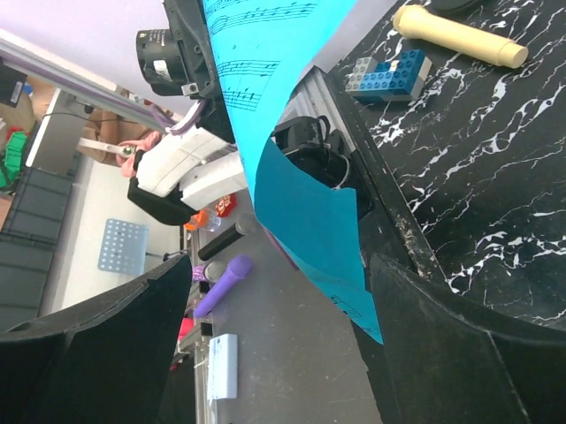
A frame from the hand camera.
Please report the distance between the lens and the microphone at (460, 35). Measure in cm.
Around 47.4 cm
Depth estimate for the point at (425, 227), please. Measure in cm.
Around 46.6 cm
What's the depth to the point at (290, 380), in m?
Around 0.572 m
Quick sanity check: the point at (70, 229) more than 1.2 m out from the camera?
Yes
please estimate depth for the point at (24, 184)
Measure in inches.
Around 88.4 in
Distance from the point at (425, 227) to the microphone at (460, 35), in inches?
Around 10.6 in
